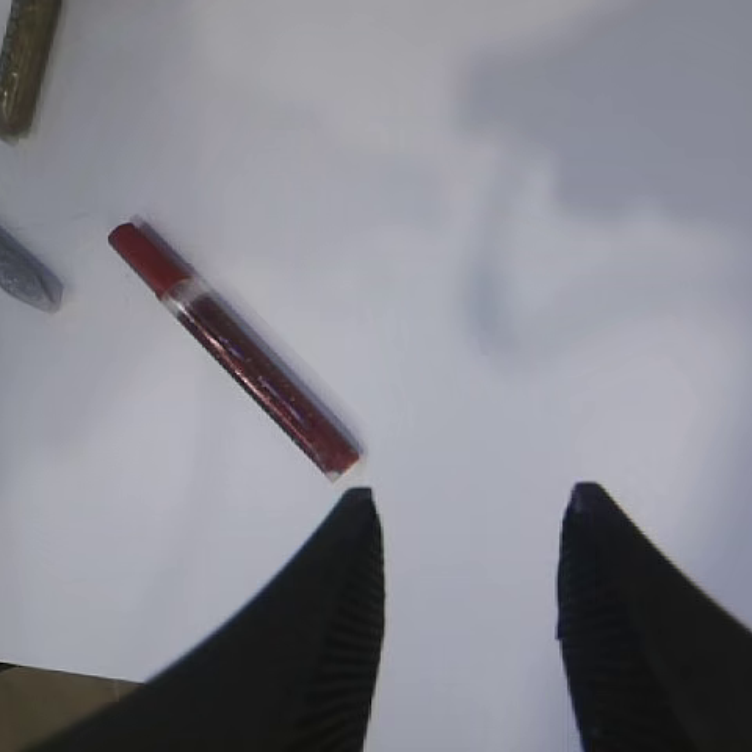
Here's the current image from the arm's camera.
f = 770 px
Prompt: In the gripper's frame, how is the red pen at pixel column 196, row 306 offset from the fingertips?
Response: 10.2 cm left; 3.7 cm down; 18.3 cm forward

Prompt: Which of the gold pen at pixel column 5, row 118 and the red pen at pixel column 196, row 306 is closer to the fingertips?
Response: The red pen

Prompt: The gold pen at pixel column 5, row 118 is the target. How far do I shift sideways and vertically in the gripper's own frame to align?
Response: 17.9 cm left; 2.8 cm up

